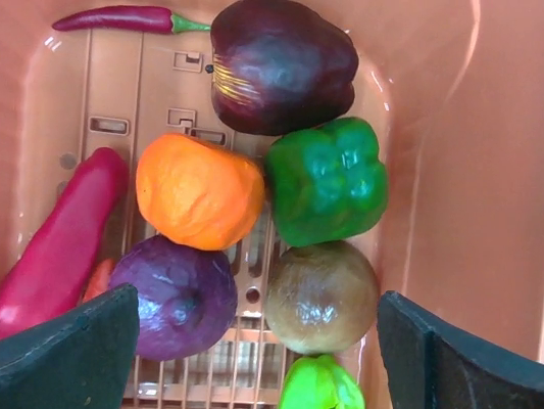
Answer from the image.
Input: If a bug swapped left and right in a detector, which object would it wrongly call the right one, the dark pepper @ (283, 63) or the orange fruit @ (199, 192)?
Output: the orange fruit
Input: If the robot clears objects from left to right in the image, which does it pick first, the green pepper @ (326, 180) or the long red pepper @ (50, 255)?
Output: the long red pepper
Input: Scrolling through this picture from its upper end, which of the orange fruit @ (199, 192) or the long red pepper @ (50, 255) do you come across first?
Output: the orange fruit
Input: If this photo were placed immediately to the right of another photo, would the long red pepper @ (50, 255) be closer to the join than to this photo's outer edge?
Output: yes
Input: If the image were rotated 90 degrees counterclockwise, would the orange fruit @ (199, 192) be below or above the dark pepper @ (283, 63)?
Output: below
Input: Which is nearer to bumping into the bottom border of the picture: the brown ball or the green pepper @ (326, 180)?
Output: the brown ball
